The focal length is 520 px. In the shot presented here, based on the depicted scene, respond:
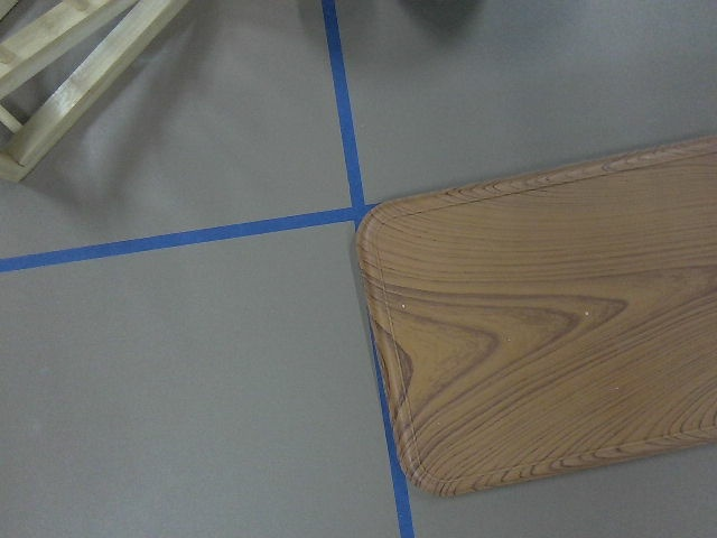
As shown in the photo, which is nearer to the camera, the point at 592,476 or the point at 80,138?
the point at 592,476

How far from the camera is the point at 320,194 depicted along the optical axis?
1.299ft

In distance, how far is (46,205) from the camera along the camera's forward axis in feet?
1.313

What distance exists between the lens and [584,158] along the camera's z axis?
39.2cm

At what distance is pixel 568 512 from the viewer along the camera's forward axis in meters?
0.377

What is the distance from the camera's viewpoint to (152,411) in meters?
0.390

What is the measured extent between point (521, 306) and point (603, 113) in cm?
16.0

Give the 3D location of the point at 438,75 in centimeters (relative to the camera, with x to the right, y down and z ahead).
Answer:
(6.1, -15.0, 39.9)

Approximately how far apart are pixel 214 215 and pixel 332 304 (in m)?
0.112

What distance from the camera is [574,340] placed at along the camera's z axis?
0.376m

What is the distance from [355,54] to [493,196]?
152 mm

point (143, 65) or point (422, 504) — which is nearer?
point (422, 504)

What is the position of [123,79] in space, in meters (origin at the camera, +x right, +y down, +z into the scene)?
(-0.183, -0.150, 0.404)

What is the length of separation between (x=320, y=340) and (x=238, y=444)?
0.098 metres

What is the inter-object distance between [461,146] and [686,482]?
0.971 feet

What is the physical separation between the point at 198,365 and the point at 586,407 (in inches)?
11.21

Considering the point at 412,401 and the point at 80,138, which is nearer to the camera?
the point at 412,401

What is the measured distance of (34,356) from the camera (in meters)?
0.394

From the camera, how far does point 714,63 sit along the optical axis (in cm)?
39.3

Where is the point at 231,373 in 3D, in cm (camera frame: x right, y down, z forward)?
(-9.5, 7.6, 39.0)

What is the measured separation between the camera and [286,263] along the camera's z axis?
0.394m
